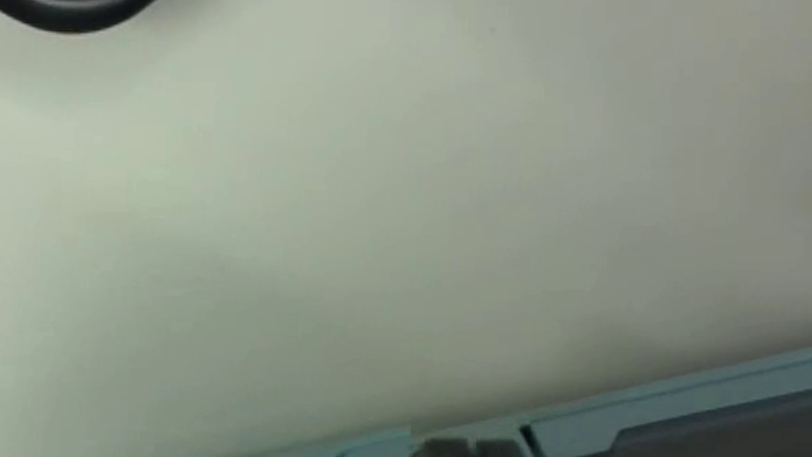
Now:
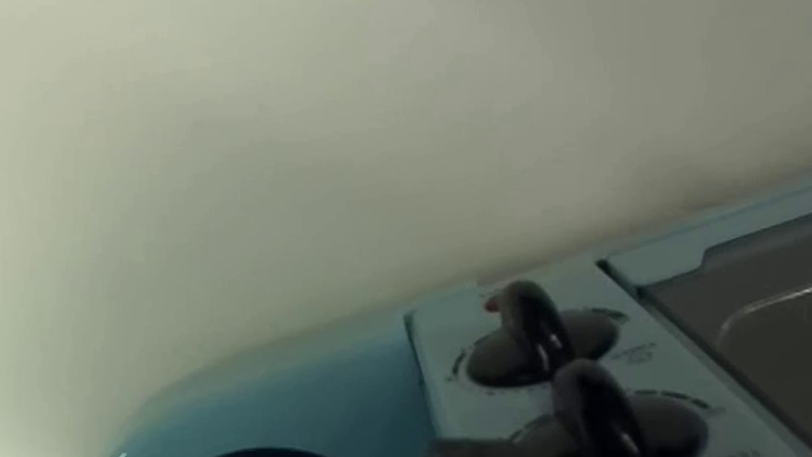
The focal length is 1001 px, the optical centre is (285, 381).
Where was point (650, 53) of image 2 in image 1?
[592, 233]
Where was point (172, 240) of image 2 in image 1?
[128, 356]
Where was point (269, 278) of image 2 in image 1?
[217, 401]
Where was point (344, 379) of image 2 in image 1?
out of view
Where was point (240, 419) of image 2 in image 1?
out of view
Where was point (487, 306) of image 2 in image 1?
out of view
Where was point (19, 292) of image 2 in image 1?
out of view
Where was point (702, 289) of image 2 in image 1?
out of view
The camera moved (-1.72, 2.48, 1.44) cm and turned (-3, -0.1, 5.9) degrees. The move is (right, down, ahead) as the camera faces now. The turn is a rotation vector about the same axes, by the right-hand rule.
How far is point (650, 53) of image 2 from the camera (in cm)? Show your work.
In image 1: (592, 233)
Lens distortion: small
Without the rotation = (592, 233) rotated by (3, 0.1, -5.9) degrees = (577, 148)
Disparity in y = 148 - 53 = 95 px
Pixels from centre = 148 - 381 = -233 px
Depth = (focal length × move down - pixels from centre × move ahead) / disparity = (1001 × 2.48 - (-233) × 1.44) / 95 = (2482.48 - (-335.52)) / 95 = 2818 / 95 = 29.7 cm
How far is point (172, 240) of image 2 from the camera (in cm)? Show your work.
In image 1: (128, 356)
Lens distortion: small
Without the rotation = (128, 356) rotated by (3, 0.1, -5.9) degrees = (125, 320)
Disparity in y = 320 - 240 = 80 px
Pixels from centre = 320 - 381 = -61 px
Depth = (focal length × move down - pixels from centre × move ahead) / disparity = (1001 × 2.48 - (-61) × 1.44) / 80 = (2482.48 - (-87.84)) / 80 = 2570.32 / 80 = 32.1 cm
